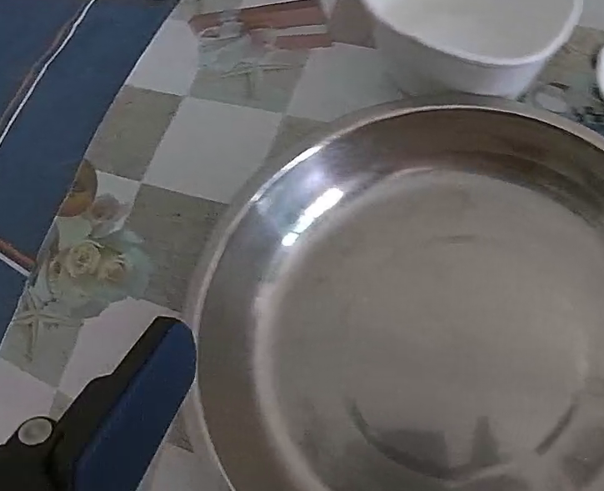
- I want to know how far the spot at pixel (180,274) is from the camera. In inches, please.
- 10.0 in
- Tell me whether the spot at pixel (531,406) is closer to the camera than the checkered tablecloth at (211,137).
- yes
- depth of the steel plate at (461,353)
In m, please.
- 0.218 m
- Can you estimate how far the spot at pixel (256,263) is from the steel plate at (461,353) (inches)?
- 4.0 in
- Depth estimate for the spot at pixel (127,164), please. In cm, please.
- 28.7 cm
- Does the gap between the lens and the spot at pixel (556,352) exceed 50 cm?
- no
